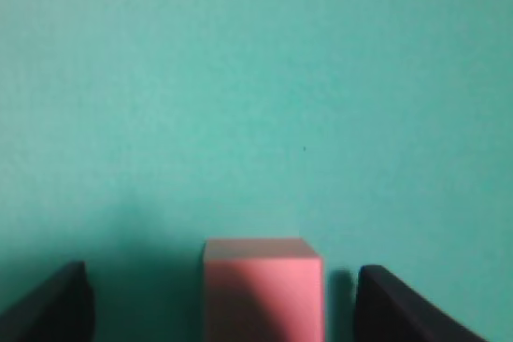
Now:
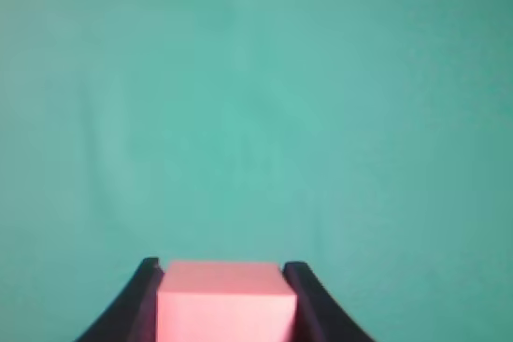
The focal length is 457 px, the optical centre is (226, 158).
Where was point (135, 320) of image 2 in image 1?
on the gripper
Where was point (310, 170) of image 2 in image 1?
[65, 152]
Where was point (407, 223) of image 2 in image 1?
[283, 220]
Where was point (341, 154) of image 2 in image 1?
[124, 104]
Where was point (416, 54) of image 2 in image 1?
out of view
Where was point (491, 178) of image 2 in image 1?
[437, 93]
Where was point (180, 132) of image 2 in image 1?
out of view
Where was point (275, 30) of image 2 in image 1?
out of view
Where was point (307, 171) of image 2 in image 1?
[60, 155]
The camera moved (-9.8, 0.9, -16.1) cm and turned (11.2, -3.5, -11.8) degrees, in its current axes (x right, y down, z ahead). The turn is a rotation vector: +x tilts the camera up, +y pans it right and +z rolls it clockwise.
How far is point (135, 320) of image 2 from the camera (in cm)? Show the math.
In image 1: it moves with the camera, so can't triangulate
Depth by eye ≈ 8.6 cm
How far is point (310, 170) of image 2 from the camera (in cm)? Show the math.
In image 1: (65, 152)
Lens distortion: small
Without the rotation = (65, 152) rotated by (-11.2, 3.5, 11.8) degrees = (90, 211)
Parallax in x = 90 - 310 = -220 px
Pixels from centre = 90 - 226 = -136 px
Depth = (focal length * move right - pixels from centre * move ahead) / parallax = (457 * (-9.8) - (-136) * (-16.1)) / (-220) = (-4478.6 - 2189.6) / (-220) = -6668.2 / (-220) = 30.3 cm
